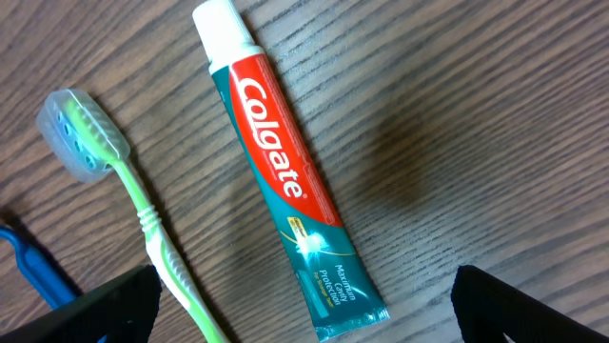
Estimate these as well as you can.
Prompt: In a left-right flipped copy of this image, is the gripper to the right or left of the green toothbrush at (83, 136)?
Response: Left

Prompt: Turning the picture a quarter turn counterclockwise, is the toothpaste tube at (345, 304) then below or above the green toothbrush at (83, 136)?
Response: Above

